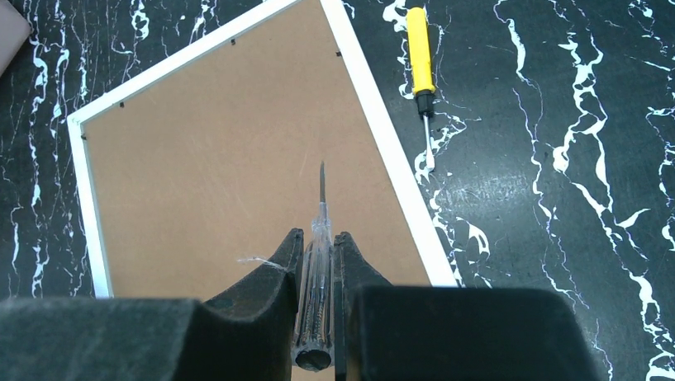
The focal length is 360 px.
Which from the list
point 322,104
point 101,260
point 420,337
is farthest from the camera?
point 101,260

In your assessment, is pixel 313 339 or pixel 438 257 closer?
pixel 313 339

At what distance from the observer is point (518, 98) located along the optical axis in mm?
296

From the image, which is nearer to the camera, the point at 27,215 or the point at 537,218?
the point at 537,218

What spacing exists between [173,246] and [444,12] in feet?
1.11

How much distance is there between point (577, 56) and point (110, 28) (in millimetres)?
521

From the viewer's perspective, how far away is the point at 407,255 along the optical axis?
0.28m

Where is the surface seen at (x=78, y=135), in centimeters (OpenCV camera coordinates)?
(-29.5, -6.3, 40.7)

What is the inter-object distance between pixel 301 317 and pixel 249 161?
0.25 metres

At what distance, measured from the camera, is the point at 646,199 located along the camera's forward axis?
0.26 metres

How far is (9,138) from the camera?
481mm

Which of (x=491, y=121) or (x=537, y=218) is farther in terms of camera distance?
(x=491, y=121)

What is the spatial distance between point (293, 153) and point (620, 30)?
11.15 inches

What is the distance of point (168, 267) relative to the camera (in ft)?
1.14

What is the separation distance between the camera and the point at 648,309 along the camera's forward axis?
248 millimetres

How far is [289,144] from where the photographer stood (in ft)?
1.08

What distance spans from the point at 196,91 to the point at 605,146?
372mm

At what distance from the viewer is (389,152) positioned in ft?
0.98

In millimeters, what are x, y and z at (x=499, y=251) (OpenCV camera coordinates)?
(129, 48, 283)

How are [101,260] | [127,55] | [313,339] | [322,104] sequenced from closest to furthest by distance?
1. [313,339]
2. [322,104]
3. [101,260]
4. [127,55]

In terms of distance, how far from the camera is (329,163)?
1.032ft

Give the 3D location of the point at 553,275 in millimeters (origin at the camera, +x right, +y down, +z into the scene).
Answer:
(165, 65, 269)

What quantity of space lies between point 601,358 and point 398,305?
1.004 feet
